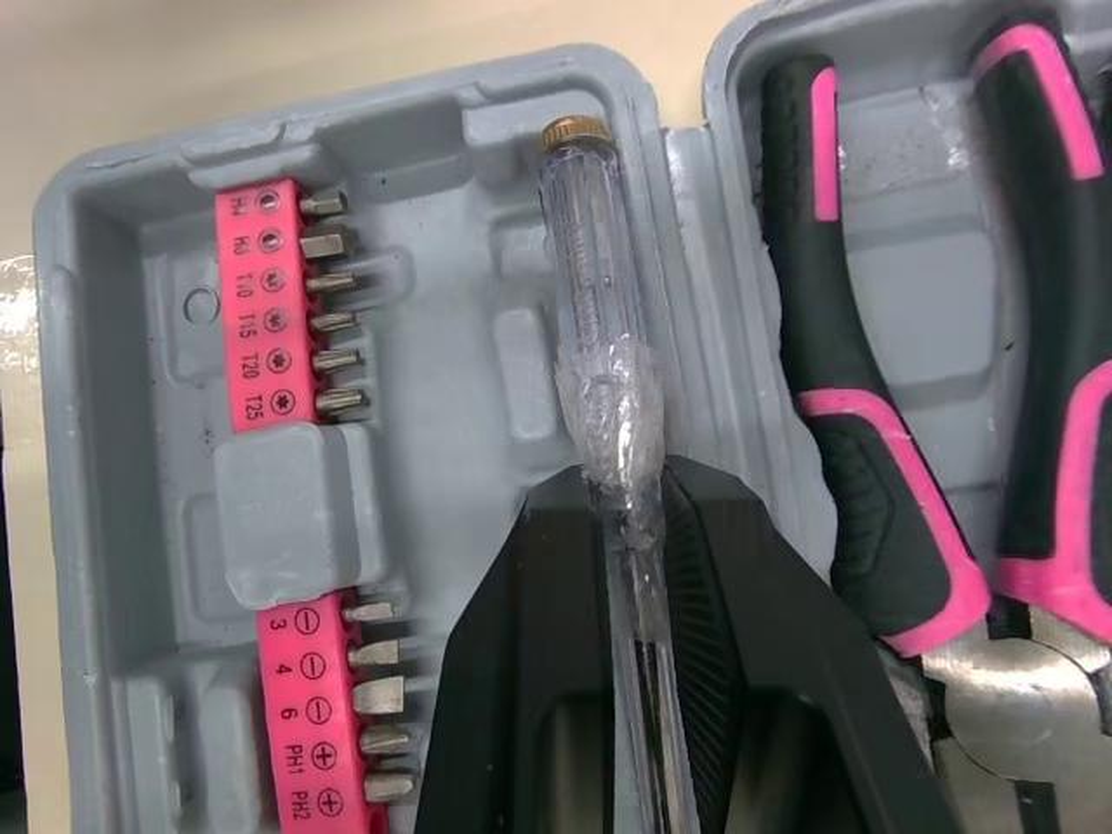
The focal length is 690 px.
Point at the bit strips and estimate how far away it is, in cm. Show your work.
Position in the image: (268, 306)
Edges: (279, 181), (299, 419)
Size in pixels = √((299 - 279)² + (419 - 181)²) = 239 px
Physical size ≈ 4.6 cm
Distance from the camera = focal length × physical size / size in pixels = 690 × 4.6 / 239 = 13.3 cm
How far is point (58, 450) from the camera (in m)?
0.12
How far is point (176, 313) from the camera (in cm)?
14.1
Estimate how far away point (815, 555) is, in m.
0.11
